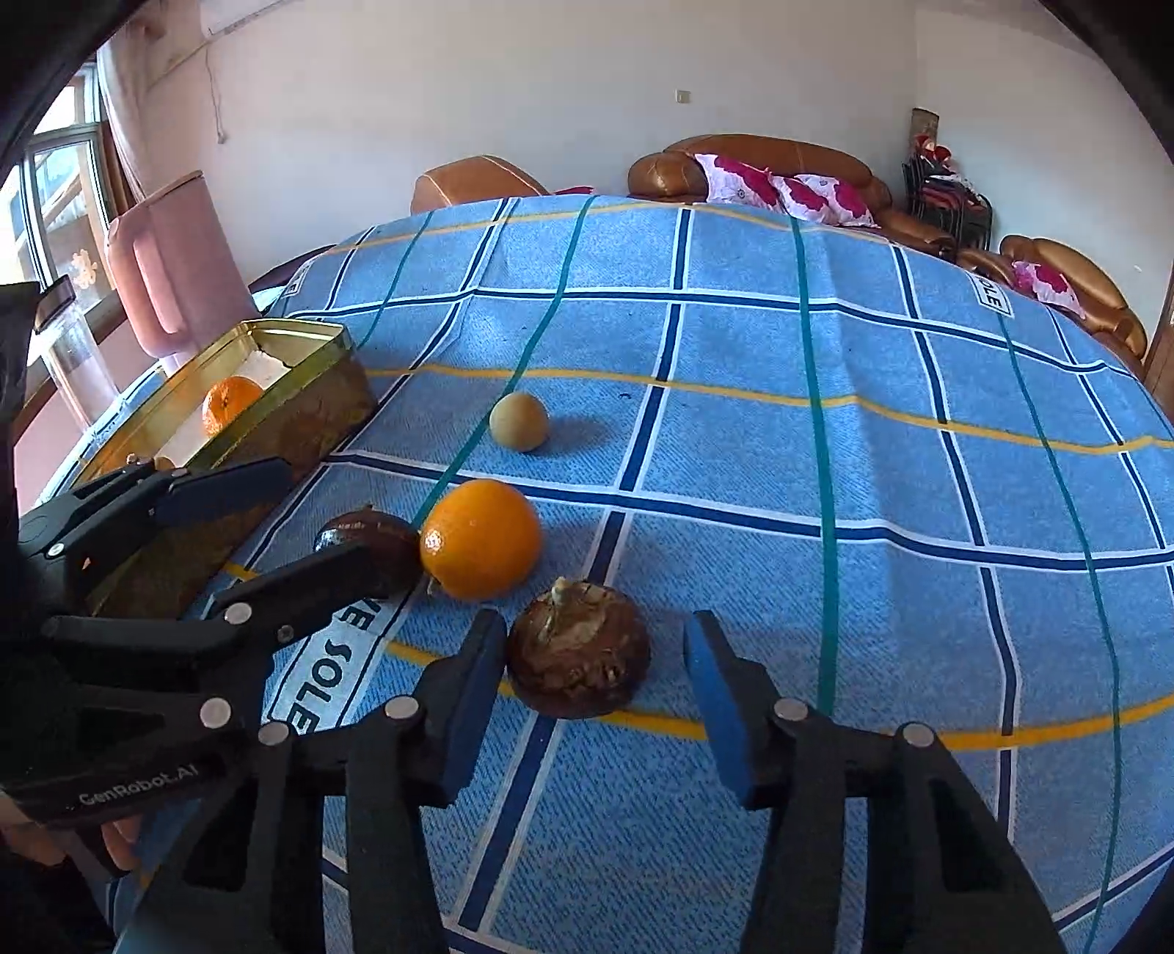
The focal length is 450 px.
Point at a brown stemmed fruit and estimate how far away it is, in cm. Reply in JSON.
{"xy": [578, 657], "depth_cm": 10.2}
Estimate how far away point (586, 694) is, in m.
0.101
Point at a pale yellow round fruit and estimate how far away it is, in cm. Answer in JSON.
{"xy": [519, 420], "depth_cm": 18.6}
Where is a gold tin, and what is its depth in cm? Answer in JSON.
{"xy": [309, 412], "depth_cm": 19.3}
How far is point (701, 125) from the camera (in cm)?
193.2
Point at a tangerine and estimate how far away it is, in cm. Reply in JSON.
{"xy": [230, 402], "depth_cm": 19.8}
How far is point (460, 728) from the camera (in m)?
0.076
